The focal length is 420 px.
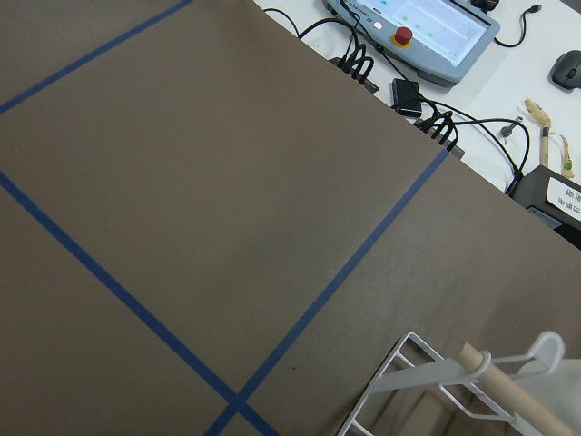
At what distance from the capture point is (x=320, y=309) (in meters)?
0.428

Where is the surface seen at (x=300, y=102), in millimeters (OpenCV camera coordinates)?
(12, -148, 541)

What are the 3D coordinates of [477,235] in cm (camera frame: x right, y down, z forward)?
(22.3, 2.3, 50.4)

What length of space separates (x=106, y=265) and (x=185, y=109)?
0.679 ft

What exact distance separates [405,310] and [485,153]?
1.271 ft

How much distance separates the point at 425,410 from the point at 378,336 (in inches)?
3.11

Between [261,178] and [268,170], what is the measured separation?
1.4 centimetres

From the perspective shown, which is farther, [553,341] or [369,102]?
[369,102]

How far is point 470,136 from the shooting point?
71.3cm

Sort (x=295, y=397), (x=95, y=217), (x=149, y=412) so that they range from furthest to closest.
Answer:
(x=95, y=217) → (x=295, y=397) → (x=149, y=412)

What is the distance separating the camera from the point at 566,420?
29.4 centimetres

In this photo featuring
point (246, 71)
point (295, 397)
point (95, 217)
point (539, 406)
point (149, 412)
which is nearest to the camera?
point (539, 406)

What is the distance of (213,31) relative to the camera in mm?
565

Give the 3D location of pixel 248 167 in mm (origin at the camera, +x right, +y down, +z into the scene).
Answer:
(-50, -57, 484)

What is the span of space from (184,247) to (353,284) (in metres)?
0.181

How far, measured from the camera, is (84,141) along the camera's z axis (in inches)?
18.07

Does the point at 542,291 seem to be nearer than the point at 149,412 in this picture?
No

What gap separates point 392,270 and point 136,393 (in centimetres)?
28.1

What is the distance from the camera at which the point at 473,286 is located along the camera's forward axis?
0.473 m

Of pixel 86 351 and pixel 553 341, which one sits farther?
pixel 86 351

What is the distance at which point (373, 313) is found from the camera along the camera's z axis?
1.432ft

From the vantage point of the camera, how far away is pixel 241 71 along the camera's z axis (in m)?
0.545

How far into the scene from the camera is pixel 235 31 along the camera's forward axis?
1.880ft
